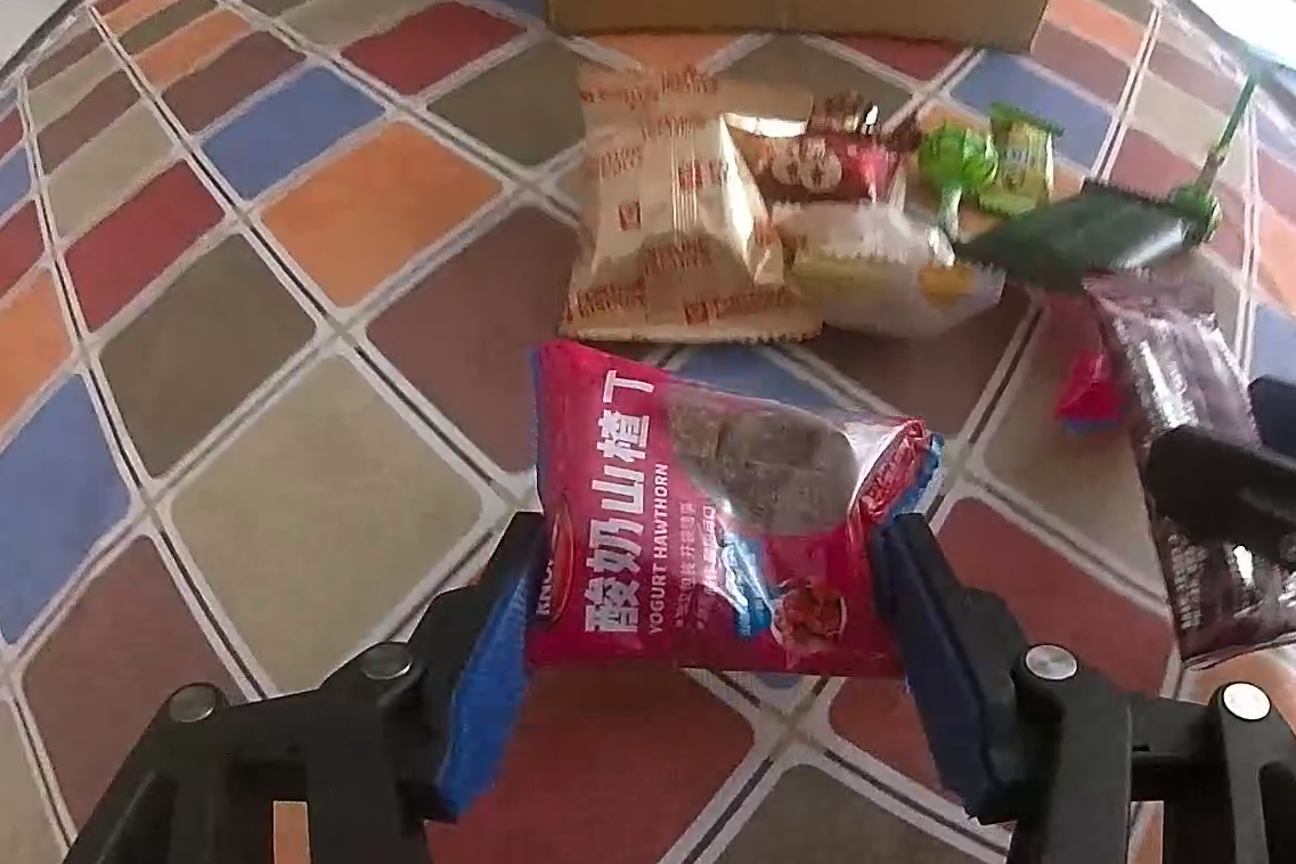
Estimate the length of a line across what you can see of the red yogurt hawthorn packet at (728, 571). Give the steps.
True size ~ 4.6 cm
Edge pixels: (724, 669), (737, 393)
Size in pixels = sqrt((737 - 724)**2 + (669 - 393)**2) = 276 px
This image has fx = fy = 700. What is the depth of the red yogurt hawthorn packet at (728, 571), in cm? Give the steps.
Depth = focal length * true size / size in pixels = 700 * 4.6 / 276 = 11.7 cm
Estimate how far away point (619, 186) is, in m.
0.17
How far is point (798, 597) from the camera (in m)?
0.11
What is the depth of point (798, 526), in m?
0.11
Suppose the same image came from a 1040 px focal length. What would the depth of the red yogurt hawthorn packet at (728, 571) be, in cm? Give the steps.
Depth = focal length * true size / size in pixels = 1040 * 4.6 / 276 = 17.3 cm
